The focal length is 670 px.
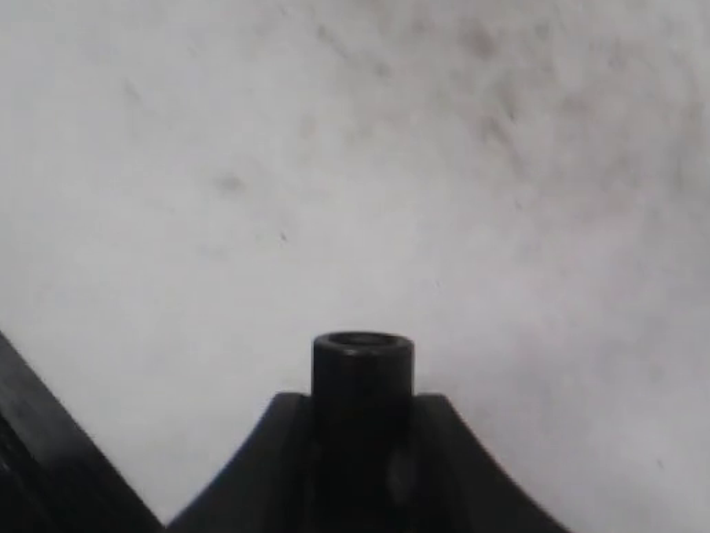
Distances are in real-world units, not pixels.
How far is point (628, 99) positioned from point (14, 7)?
0.942 ft

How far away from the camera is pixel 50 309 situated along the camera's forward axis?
0.310 metres

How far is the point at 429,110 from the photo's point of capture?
12.32 inches

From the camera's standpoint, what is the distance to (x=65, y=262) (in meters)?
0.311

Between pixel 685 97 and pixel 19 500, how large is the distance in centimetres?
35.2

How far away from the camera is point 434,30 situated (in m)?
0.314

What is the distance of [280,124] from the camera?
313mm

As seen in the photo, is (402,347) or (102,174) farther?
(102,174)

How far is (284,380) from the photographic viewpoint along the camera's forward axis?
0.308 meters

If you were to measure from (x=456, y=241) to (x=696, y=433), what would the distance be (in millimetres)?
137

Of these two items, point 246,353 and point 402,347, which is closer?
point 402,347

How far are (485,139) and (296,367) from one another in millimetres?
136

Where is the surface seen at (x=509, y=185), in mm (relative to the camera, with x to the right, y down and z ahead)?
(72, -38, 311)

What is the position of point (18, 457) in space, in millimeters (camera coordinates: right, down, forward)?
(-149, 85, 305)

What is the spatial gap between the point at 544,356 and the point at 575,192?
7.7cm

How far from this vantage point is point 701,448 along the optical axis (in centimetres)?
30.3

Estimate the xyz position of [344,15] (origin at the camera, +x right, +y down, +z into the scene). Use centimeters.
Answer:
(-0.5, -11.7, 31.4)

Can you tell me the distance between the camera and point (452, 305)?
309 mm

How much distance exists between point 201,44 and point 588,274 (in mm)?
208

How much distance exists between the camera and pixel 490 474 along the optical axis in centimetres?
8.9

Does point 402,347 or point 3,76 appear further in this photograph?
point 3,76
